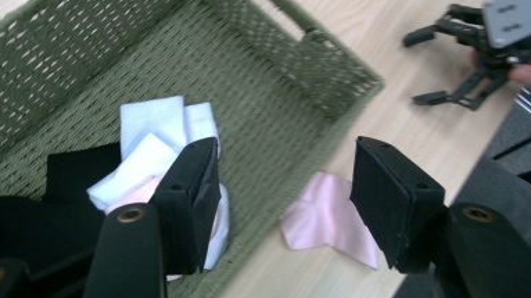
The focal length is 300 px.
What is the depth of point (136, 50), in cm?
35.7
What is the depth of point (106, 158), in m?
0.319
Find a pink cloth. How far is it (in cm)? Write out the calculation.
Position in the image: (322, 221)
Opposite edges: (328, 244), (344, 179)
Size in the image = sqrt((344 - 328)^2 + (244 - 179)^2) = 67 px
Physical size ≈ 7.8 cm
Distance = focal length * physical size / size in the image = 300 * 7.8 / 67 = 34.9 cm
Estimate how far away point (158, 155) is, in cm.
30.1
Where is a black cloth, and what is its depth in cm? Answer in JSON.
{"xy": [36, 232], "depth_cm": 28.5}
